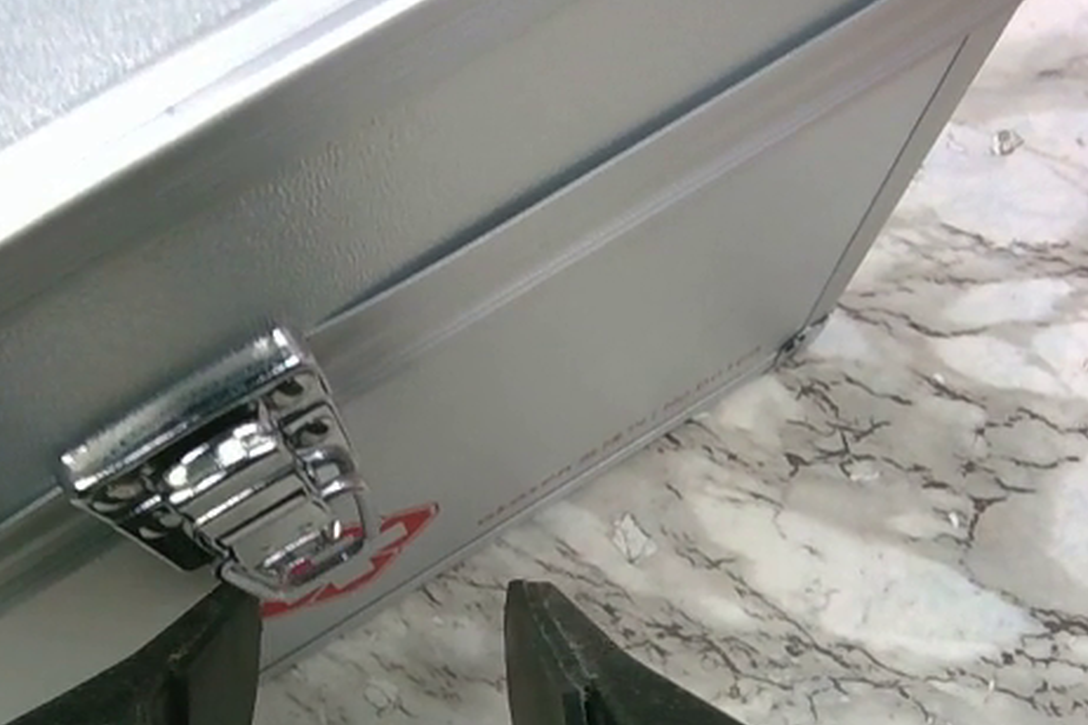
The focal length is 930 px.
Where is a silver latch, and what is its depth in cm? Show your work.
Location: (234, 474)
Edge pixels: (144, 544), (342, 429)
Size in the image = √((342 - 144)² + (544 - 429)²) = 229 px
True size ≈ 2.7 cm
Distance from the camera = focal length · true size / size in the image = 930 · 2.7 / 229 = 11.0 cm
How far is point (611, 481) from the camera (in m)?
0.222
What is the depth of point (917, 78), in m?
0.131
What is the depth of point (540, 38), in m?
0.085
